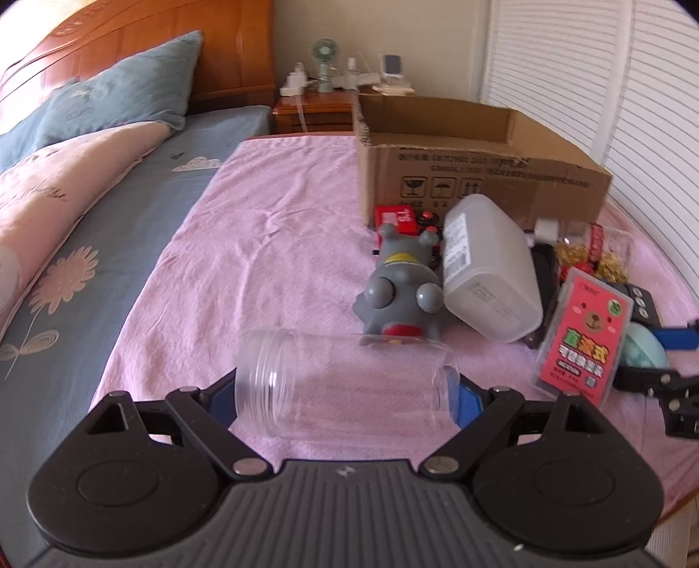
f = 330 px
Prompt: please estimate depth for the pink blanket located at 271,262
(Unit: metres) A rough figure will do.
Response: That's 0.25 metres.

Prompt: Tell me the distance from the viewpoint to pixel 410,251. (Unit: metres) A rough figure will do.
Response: Pixel 410,251 sits about 0.20 metres away.

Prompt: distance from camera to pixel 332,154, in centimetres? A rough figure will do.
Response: The depth is 40 centimetres.

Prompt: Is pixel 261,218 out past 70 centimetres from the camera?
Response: No

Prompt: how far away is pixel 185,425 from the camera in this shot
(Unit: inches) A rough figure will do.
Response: 3 inches, roughly.

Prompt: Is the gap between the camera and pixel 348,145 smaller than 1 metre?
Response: Yes

